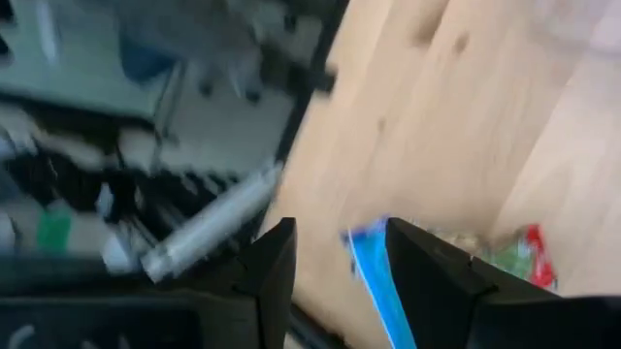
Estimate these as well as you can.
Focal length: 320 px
As seen in the photo, which lies farther from the camera: the spot at (228, 241) or the spot at (382, 316)? spot at (228, 241)
The spot at (320, 89) and the spot at (428, 137): which is further from the camera? spot at (320, 89)
What distance separates the spot at (473, 263) from the camera? (Unit: centimetres) Number only. 7.1
The spot at (483, 191) is how far from the camera? (Unit: centimetres) Number only. 21.4
In this photo, does the spot at (93, 284) lie less than 18 cm from the point the shot was taken from? No
